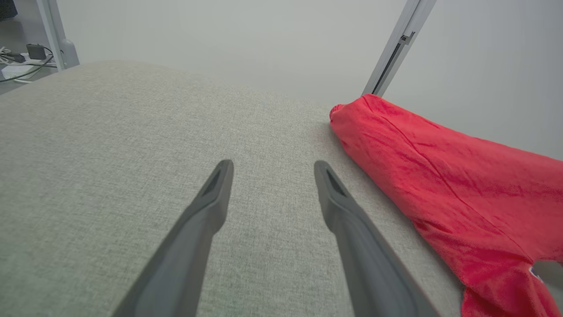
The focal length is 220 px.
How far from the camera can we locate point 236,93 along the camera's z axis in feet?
1.126

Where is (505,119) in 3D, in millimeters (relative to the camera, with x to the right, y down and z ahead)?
(731, -100, 677)

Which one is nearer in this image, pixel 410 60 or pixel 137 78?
pixel 137 78

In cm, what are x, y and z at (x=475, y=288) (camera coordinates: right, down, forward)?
(14.3, 10.2, 15.2)

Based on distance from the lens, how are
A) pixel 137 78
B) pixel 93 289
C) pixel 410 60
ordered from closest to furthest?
1. pixel 93 289
2. pixel 137 78
3. pixel 410 60

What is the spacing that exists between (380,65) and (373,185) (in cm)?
53.9

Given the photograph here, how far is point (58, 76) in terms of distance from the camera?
295 mm

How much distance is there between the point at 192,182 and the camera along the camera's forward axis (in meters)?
0.185

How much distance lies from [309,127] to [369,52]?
45.8 centimetres

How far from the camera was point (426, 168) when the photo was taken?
0.616 feet

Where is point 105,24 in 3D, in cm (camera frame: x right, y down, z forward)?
(-55.2, -39.6, 65.3)

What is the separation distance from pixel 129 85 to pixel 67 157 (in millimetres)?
155

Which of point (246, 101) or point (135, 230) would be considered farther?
point (246, 101)

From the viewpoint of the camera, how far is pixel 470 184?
17.6 cm

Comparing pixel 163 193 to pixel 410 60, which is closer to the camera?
pixel 163 193

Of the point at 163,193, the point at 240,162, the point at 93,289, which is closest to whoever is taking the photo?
the point at 93,289

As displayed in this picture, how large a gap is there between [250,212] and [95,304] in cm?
10.5

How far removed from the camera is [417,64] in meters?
0.626

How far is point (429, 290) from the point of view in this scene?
0.519ft

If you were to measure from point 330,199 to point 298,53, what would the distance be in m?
0.635

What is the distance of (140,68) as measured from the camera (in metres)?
0.360

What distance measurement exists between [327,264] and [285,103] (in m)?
0.257

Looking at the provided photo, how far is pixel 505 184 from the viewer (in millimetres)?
170
